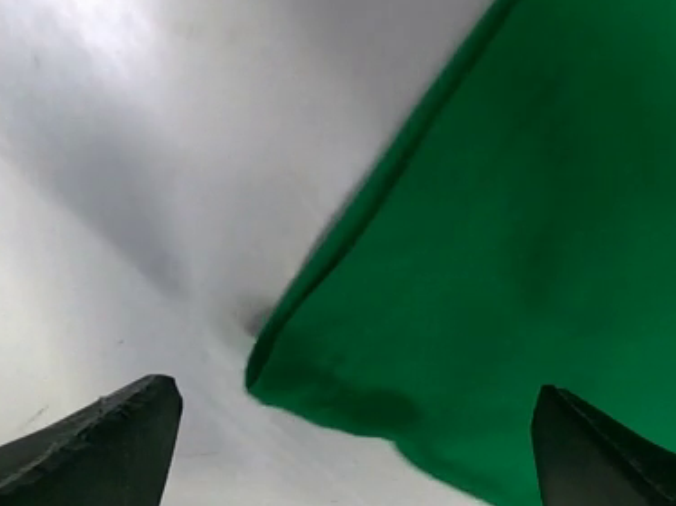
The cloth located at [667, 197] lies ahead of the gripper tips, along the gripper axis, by 3.2 cm.
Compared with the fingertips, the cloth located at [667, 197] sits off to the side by 6.6 cm right.
